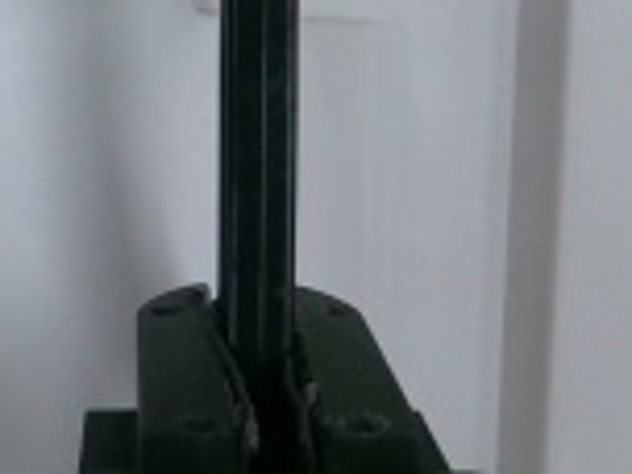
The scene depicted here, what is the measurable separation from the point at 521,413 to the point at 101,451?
15.4cm

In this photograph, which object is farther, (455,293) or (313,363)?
(455,293)

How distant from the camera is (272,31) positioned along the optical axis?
0.308 feet

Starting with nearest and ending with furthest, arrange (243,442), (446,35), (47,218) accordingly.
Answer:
(243,442) → (47,218) → (446,35)

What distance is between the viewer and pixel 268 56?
0.094m

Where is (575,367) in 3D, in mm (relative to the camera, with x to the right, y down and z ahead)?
(61, 32, 226)

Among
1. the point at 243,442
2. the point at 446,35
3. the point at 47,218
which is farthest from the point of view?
the point at 446,35

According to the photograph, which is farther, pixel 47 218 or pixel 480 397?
pixel 480 397

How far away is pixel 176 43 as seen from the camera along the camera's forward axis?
181 mm

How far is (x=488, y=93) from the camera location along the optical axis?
21.8 centimetres

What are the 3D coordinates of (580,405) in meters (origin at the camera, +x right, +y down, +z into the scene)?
(0.062, 0.041, 0.227)

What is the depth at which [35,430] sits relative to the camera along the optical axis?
0.572ft

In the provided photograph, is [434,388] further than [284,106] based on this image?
Yes

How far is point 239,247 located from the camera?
0.095 meters

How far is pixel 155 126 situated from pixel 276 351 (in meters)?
0.096

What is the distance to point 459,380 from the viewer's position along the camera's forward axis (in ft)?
0.717

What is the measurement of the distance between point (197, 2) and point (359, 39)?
0.038 metres

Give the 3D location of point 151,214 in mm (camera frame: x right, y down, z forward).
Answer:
(-33, -5, 181)

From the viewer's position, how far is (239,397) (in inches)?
3.44

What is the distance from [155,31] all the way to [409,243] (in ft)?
0.244

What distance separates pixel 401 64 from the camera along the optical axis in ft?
0.680

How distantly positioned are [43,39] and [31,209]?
3.3 cm
